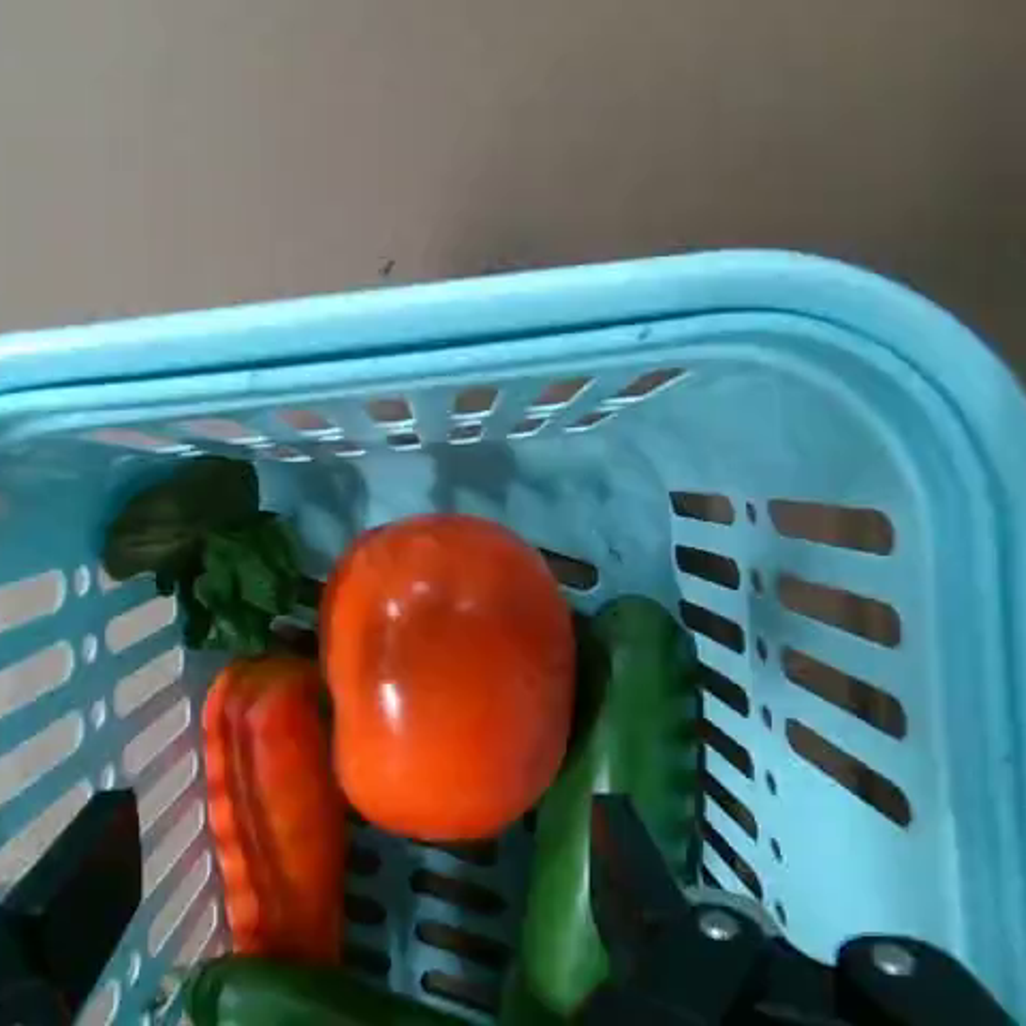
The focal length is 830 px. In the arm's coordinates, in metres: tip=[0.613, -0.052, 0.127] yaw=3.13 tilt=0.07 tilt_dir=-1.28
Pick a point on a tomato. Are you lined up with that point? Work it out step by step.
Tomato: at (443, 631)
Going straight down, the gripper lands at: (383, 735)
Error right in the image ~ 0.015 m
Error up in the image ~ 0.025 m
Image right, in the arm's axes = (cos(yaw), sin(yaw)) = (cos(3.13), sin(3.13)) = (-1.000, 0.012)
Image up, in the arm's axes = (-sin(yaw), cos(yaw)) = (-0.012, -1.000)
Move = error right * image right + error up * image up = 0.015 * (-1.000, 0.012) + 0.025 * (-0.012, -1.000) = (-0.015, -0.025) m
Target = tip + move = (0.613, -0.052) + (-0.015, -0.025) = (0.598, -0.077) m
Distance to move = sqrt((-0.015)**2 + (-0.025)**2) = 0.029 m
Lined up (within 0.02 m)? 0.029 >= 0.02, so no
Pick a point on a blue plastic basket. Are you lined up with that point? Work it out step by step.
Blue plastic basket: at (766, 439)
Going straight down, the gripper lands at: (383, 735)
Error right in the image ~ 0.083 m
Error up in the image ~ 0.070 m
Image right, in the arm's axes = (cos(yaw), sin(yaw)) = (cos(3.13), sin(3.13)) = (-1.000, 0.012)
Image up, in the arm's axes = (-sin(yaw), cos(yaw)) = (-0.012, -1.000)
Move = error right * image right + error up * image up = 0.083 * (-1.000, 0.012) + 0.070 * (-0.012, -1.000) = (-0.084, -0.069) m
Target = tip + move = (0.613, -0.052) + (-0.084, -0.069) = (0.529, -0.121) m
Distance to move = sqrt((-0.084)**2 + (-0.069)**2) = 0.109 m
Lined up (within 0.02 m)? 0.109 >= 0.02, so no
